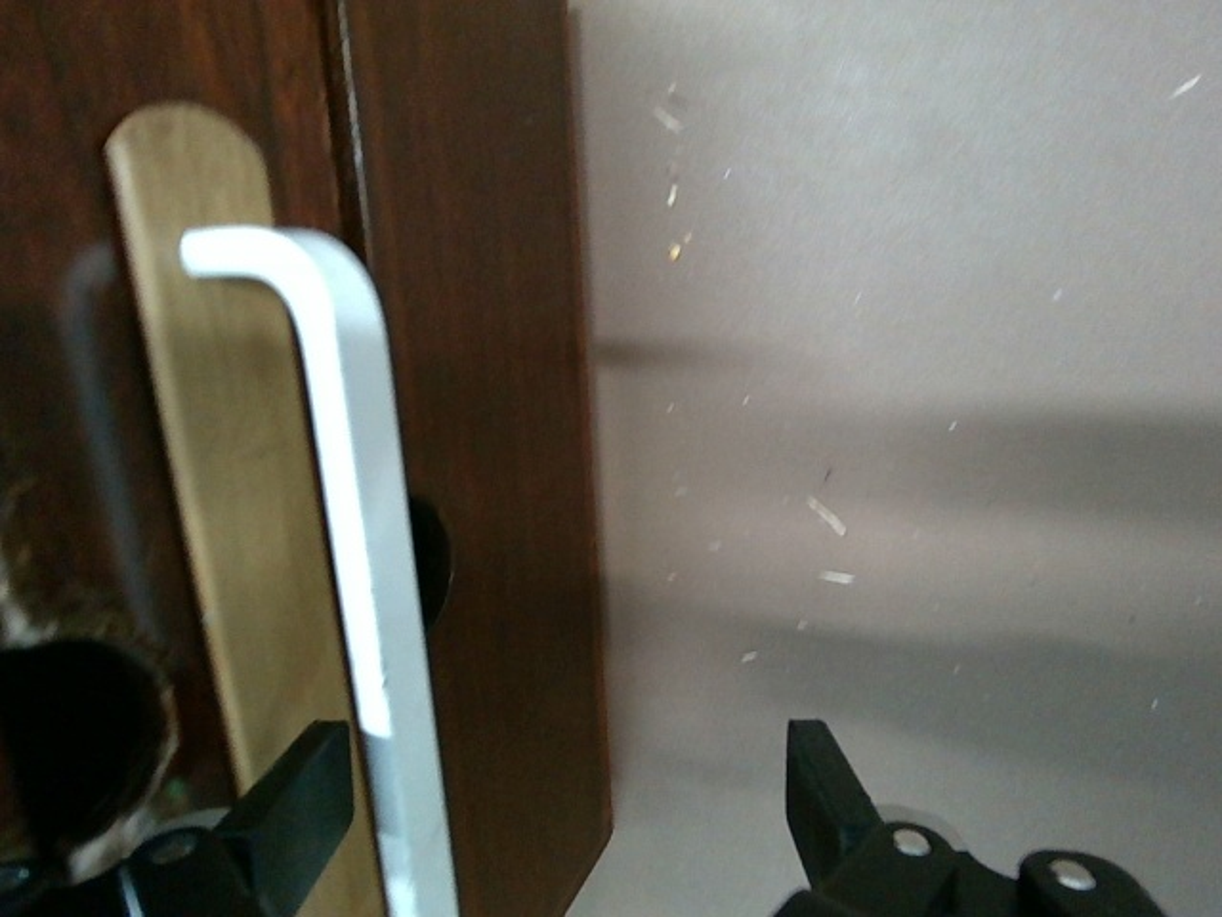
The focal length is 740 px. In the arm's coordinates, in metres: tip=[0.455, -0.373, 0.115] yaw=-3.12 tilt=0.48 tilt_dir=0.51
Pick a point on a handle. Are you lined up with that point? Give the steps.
Handle: pixel (354, 533)
Going straight down, the gripper lands at: (727, 543)
Offset right in the image ≈ -0.025 m
Offset up in the image ≈ 0.059 m
Image right, in the arm's axes = (cos(yaw), sin(yaw)) = (cos(-3.12), sin(-3.12)) = (-1.000, -0.022)
Image up, in the arm's axes = (-sin(yaw), cos(yaw)) = (0.022, -1.000)
Move = offset right · image right + offset up · image up = -0.025 · (-1.000, -0.022) + 0.059 · (0.022, -1.000) = (0.026, -0.058) m
Target = tip + move = (0.455, -0.373) + (0.026, -0.058) = (0.481, -0.431) m
Length of the move = √(0.026² + (-0.058)²) = 0.064 m
Lined up (within 0.02 m)? 0.064 ≥ 0.02, so no
